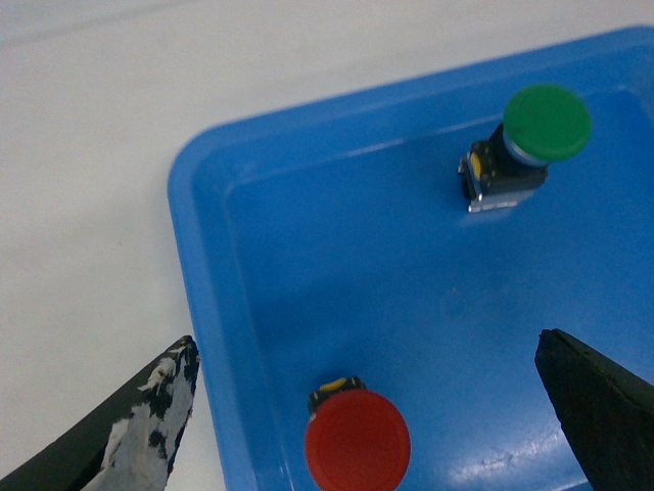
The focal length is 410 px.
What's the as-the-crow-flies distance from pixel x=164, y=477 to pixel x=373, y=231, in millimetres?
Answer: About 185 millimetres apart.
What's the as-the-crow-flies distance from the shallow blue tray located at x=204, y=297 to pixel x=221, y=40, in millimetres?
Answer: About 191 millimetres apart.
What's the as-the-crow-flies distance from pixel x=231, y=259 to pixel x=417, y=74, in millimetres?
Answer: About 176 millimetres apart.
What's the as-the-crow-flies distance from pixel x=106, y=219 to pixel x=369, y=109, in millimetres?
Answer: About 173 millimetres apart.
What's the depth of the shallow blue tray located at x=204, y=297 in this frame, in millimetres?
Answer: Its depth is about 210 millimetres.
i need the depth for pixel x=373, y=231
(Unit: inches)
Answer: The camera is 9.8 inches from pixel x=373, y=231.
